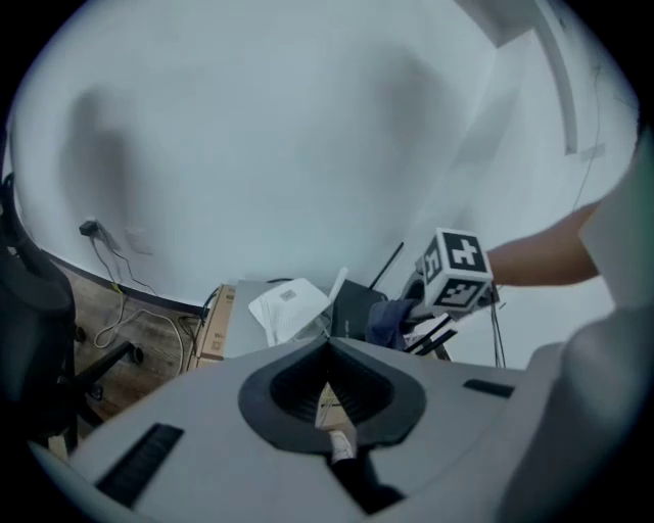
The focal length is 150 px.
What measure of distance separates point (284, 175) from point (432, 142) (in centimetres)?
36.8

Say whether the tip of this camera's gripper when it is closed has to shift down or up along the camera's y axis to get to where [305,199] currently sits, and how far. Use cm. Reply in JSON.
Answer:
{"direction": "up", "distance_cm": 19.9}

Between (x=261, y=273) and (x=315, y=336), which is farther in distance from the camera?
(x=261, y=273)

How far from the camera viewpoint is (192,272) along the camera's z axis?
0.41 meters

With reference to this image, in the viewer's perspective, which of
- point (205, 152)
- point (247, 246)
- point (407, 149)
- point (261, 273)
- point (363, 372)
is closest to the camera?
point (363, 372)

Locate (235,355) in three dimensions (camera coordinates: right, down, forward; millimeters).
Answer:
(-177, 183, 243)

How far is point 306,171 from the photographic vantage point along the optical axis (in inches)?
11.94

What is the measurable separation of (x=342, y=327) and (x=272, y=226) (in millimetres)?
300

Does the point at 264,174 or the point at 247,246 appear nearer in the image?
the point at 264,174

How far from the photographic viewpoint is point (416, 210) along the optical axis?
40.4 cm

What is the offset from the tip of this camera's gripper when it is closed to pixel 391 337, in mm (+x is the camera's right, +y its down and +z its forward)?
(115, 93, 155)

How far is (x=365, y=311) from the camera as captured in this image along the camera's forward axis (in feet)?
1.31

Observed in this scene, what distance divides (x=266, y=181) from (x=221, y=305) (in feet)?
1.11

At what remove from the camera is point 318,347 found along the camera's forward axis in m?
0.09

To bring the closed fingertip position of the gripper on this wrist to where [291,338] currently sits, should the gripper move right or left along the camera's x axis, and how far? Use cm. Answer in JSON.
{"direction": "left", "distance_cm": 8.1}

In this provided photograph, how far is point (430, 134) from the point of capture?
10.48 inches

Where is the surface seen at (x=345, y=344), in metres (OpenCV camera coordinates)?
(0.012, 0.055, 0.094)

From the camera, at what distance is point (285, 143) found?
0.26 m

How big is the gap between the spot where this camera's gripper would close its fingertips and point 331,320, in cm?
28.3

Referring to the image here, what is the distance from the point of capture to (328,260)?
472mm

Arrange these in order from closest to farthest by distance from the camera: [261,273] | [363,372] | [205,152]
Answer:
1. [363,372]
2. [205,152]
3. [261,273]

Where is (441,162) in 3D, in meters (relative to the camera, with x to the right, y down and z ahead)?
(0.305, -0.263, 0.313)

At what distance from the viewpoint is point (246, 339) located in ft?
0.91

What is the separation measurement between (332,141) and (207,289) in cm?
59.2

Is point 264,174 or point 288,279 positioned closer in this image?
point 264,174

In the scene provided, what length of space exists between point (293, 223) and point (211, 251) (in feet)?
0.86

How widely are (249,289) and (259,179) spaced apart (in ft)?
0.90
